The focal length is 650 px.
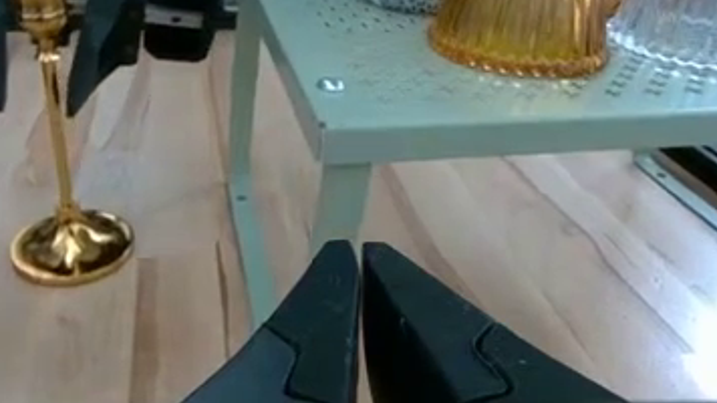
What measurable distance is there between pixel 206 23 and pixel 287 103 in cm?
18.5

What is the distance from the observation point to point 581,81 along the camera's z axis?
234 mm

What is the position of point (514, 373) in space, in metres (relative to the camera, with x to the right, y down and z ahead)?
(0.015, 0.017, 0.066)

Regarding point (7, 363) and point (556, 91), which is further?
point (7, 363)

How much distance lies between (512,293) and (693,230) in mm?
157

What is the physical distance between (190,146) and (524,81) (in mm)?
310

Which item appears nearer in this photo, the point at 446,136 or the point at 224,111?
the point at 446,136

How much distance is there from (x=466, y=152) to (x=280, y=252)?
0.638 ft

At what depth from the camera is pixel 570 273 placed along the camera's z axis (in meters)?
0.394

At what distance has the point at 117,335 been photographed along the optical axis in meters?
0.313

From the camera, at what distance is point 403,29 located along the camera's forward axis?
0.873ft

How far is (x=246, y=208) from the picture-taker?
41.4 cm

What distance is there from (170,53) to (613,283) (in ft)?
0.964

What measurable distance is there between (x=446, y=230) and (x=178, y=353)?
18.6cm

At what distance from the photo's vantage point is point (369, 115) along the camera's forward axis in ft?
0.645

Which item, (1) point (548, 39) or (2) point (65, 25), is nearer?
(1) point (548, 39)

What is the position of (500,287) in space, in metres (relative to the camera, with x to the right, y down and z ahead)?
(0.078, 0.047, 0.376)

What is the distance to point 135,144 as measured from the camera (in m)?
0.474

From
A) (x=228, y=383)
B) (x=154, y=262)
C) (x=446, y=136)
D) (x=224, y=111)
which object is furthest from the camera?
(x=224, y=111)

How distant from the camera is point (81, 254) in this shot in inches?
13.66

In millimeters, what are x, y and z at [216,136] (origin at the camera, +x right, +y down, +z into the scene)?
(-111, -51, 499)

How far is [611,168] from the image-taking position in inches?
20.18

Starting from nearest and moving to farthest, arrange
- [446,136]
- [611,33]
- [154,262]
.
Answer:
1. [446,136]
2. [611,33]
3. [154,262]
